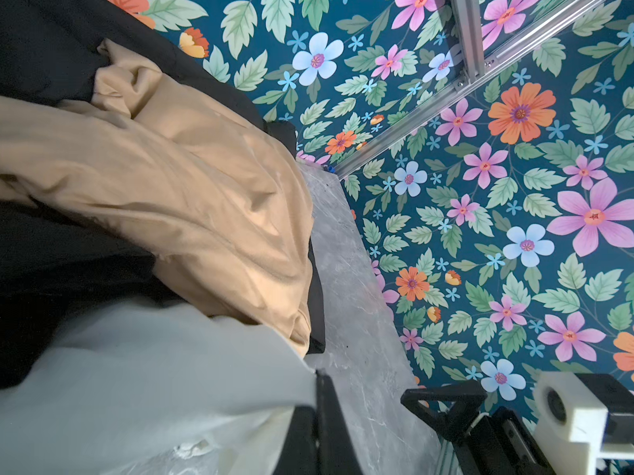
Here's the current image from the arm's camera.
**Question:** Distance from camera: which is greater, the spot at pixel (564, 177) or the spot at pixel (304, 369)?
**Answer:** spot at pixel (564, 177)

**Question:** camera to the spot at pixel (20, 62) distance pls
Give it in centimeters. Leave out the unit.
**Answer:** 19.0

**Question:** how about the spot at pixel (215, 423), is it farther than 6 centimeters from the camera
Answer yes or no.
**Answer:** yes

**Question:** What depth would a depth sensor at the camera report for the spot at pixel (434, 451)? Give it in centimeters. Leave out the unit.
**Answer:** 59.9

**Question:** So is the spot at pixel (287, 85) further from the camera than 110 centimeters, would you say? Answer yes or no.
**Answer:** no

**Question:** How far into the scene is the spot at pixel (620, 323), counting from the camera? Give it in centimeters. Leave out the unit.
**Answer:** 49.8

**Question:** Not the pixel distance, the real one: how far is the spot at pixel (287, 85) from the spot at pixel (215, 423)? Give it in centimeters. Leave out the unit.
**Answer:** 47.7

